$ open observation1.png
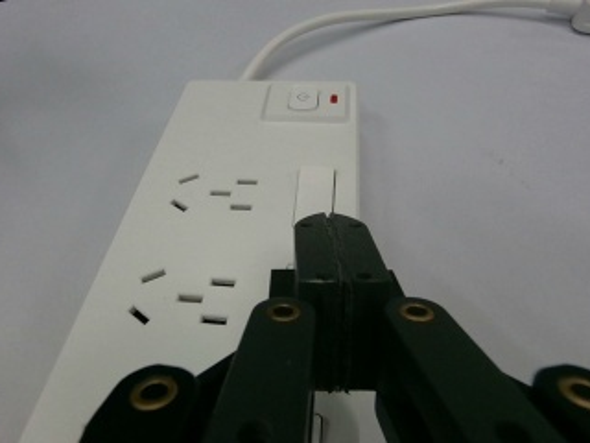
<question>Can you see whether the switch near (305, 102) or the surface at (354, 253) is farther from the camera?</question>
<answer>the switch near (305, 102)</answer>
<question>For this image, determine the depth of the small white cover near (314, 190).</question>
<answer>14.7 centimeters</answer>
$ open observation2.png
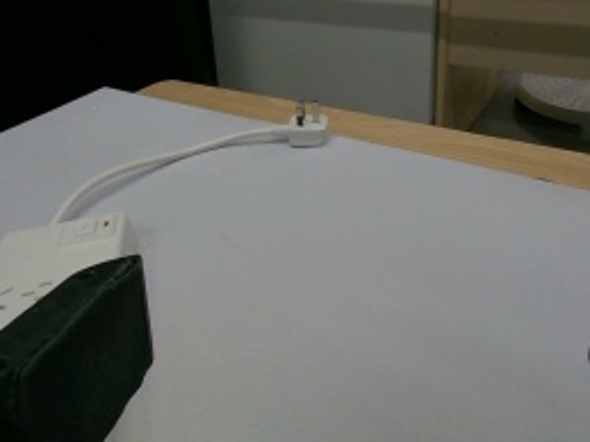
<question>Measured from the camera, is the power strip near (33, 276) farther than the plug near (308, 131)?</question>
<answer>no</answer>
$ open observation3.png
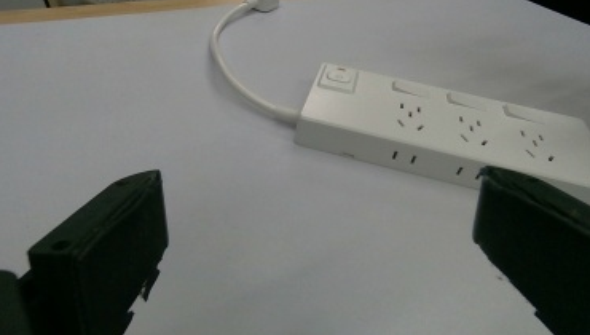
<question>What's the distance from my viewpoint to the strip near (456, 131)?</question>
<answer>24.7 centimeters</answer>
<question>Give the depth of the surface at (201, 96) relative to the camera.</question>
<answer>28.2 centimeters</answer>
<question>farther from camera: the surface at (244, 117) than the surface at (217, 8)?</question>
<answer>no</answer>
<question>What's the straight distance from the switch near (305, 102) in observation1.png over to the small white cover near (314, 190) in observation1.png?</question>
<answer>5.2 centimeters</answer>
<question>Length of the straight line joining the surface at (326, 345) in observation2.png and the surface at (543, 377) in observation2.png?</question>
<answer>11.1 centimeters</answer>
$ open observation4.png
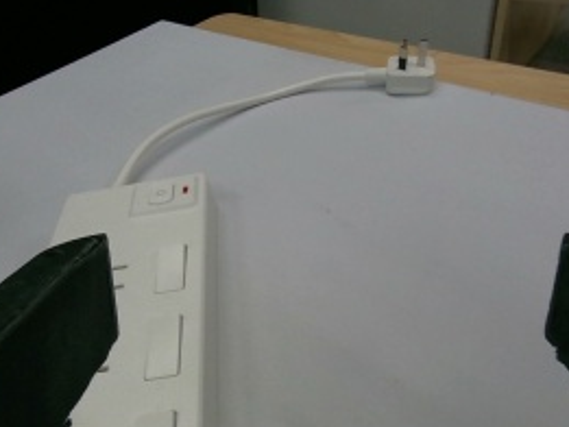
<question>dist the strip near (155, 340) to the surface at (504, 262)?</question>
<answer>16.9 centimeters</answer>
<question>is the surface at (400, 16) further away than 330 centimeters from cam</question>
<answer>no</answer>
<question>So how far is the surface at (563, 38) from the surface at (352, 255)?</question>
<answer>188.3 centimeters</answer>
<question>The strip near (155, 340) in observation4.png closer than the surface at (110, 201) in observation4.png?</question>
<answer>yes</answer>
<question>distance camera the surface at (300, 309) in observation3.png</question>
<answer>16.7 centimeters</answer>
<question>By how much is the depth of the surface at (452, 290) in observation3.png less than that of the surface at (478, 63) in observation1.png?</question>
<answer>5.4 centimeters</answer>
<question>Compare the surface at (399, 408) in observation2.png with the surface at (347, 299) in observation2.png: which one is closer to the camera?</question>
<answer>the surface at (399, 408) in observation2.png</answer>
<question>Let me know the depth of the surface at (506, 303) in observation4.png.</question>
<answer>21.5 centimeters</answer>
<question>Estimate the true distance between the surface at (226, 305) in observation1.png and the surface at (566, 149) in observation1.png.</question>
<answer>17.6 centimeters</answer>
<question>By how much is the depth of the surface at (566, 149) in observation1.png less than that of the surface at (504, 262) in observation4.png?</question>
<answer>4.4 centimeters</answer>
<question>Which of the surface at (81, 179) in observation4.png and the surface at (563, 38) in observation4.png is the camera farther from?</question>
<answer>the surface at (563, 38) in observation4.png</answer>
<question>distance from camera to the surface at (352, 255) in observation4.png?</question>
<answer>25.0 centimeters</answer>
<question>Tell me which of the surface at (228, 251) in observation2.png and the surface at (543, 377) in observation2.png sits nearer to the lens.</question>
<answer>the surface at (543, 377) in observation2.png</answer>
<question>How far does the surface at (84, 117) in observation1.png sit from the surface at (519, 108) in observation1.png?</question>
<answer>23.9 centimeters</answer>
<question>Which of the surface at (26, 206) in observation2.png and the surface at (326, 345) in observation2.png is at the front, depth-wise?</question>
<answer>the surface at (326, 345) in observation2.png</answer>
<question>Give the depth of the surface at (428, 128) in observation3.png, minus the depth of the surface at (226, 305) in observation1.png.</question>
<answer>12.5 centimeters</answer>
